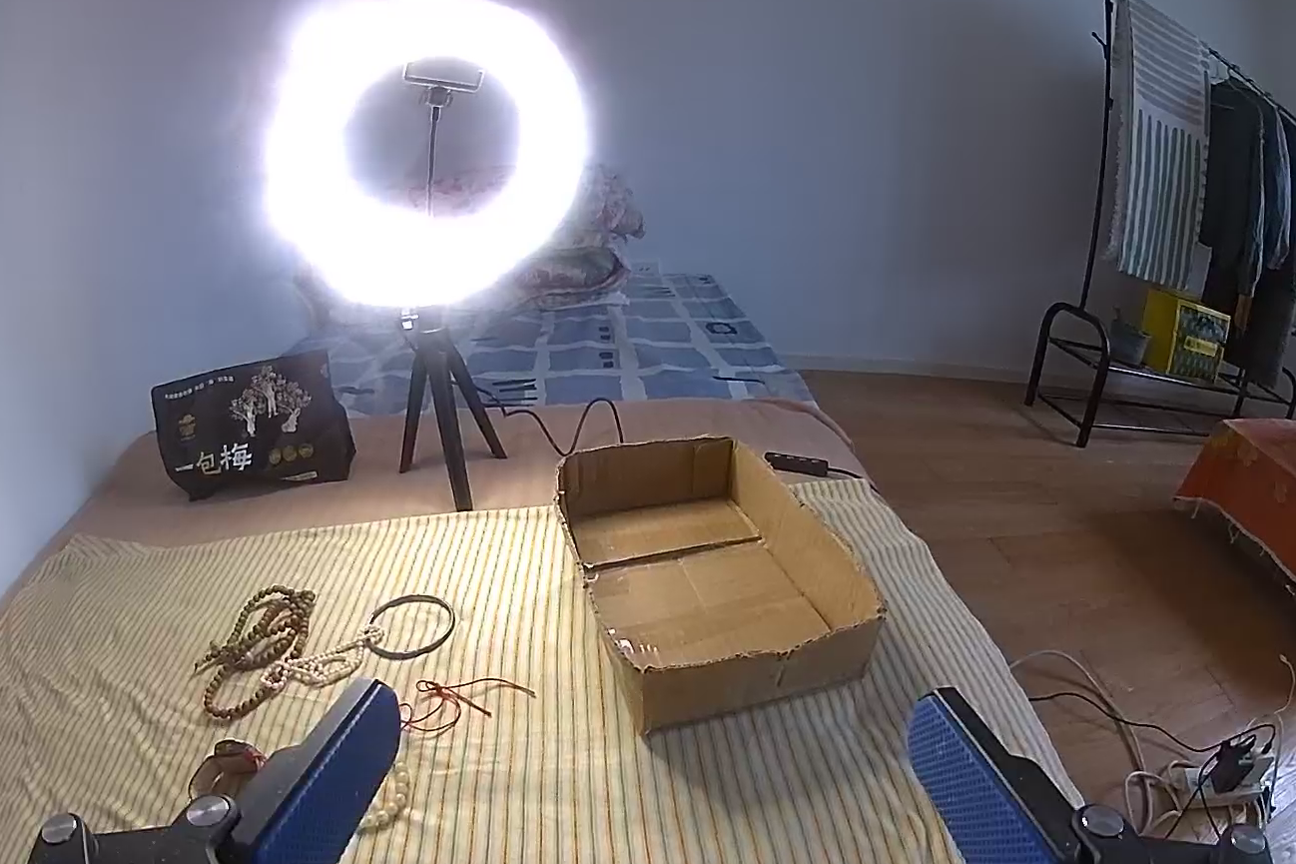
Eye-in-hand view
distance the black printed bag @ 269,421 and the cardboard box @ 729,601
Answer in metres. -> Looks like 0.518 metres.
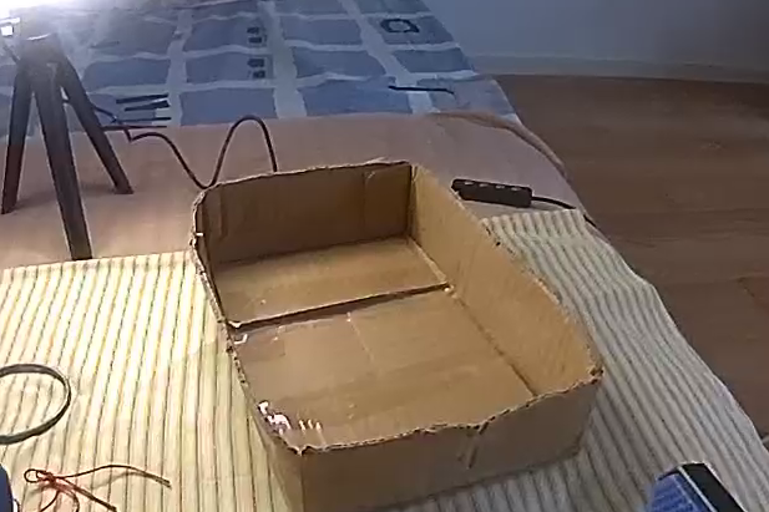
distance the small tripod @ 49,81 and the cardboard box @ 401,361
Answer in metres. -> Looks like 0.341 metres.
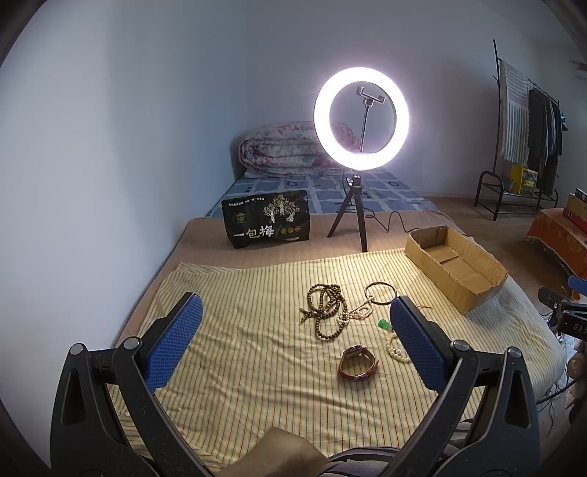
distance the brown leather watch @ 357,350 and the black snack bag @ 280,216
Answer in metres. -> Looks like 0.408 metres.
